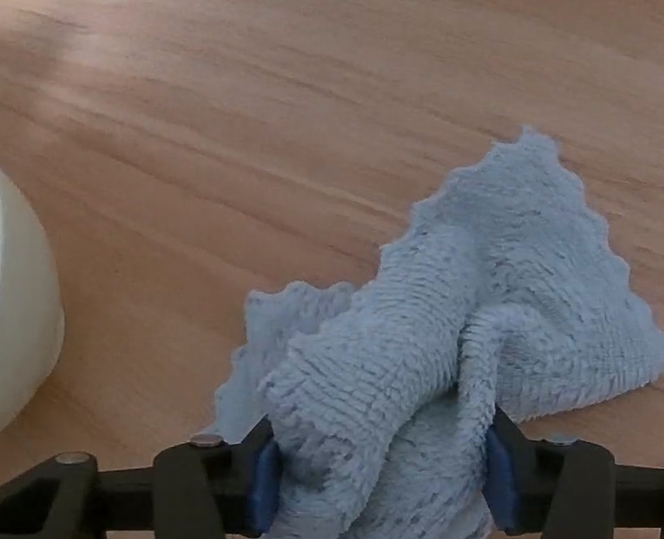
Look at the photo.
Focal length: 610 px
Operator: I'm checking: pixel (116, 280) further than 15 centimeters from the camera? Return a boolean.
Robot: true
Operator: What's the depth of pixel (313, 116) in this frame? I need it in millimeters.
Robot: 222 millimeters
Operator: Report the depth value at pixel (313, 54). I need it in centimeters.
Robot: 23.1 centimeters
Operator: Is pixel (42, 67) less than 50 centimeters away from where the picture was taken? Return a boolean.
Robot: true
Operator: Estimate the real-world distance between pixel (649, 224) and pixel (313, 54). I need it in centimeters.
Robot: 14.1 centimeters
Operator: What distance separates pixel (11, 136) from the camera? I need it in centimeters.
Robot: 28.0 centimeters
